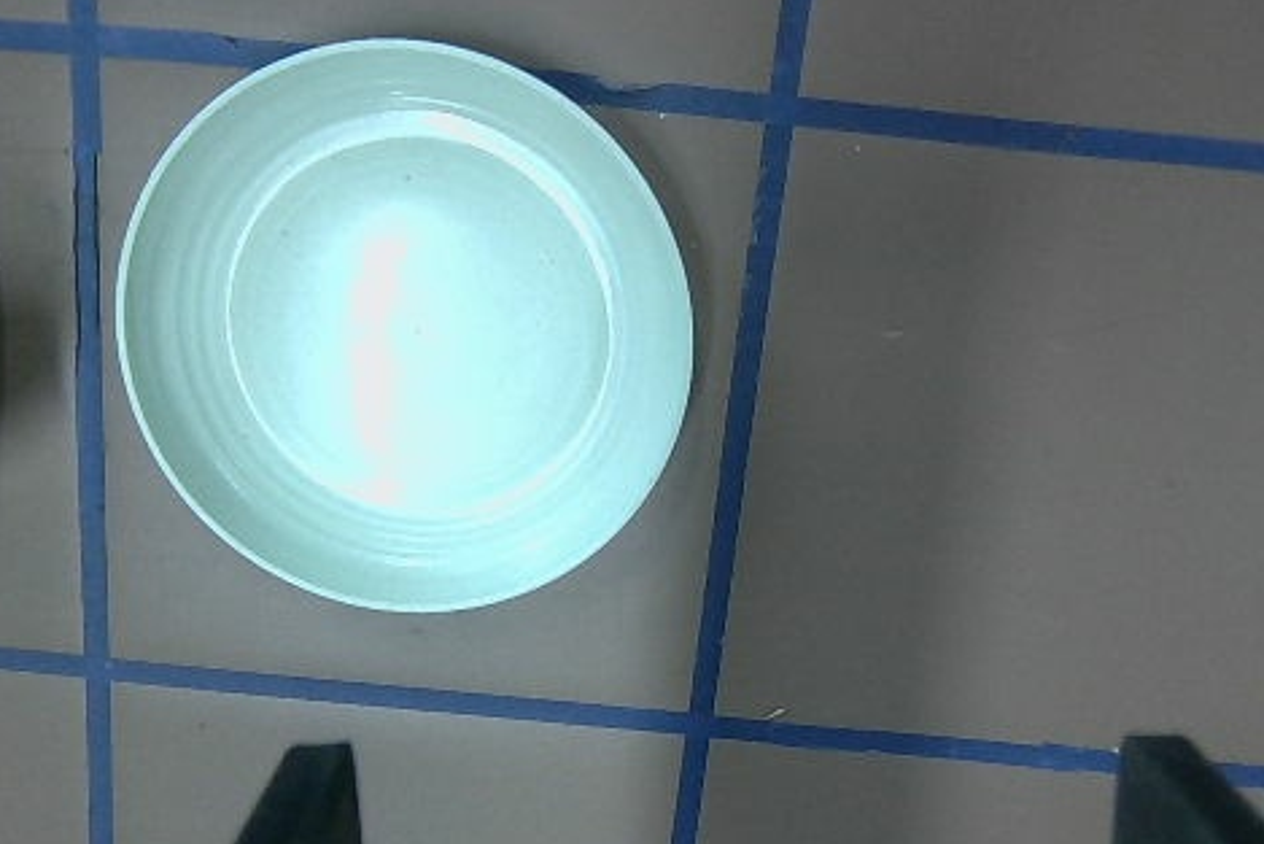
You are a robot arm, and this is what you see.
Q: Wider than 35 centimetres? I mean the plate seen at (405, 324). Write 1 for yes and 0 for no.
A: 0
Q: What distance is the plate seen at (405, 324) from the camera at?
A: about 44.3 centimetres
